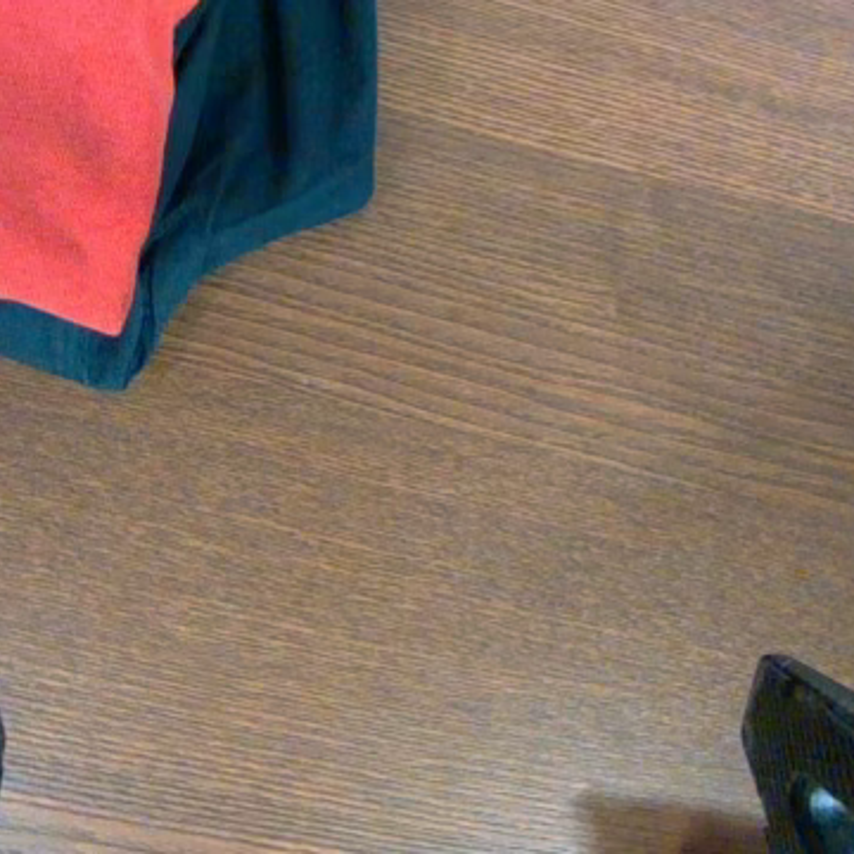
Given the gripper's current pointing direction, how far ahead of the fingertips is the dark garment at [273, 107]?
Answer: Looks like 20.2 cm.
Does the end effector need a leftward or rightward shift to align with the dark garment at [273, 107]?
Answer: For the dark garment at [273, 107], it's left.
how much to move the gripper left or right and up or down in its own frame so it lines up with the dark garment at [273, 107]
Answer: Go 3.4 cm left and 5.6 cm up.
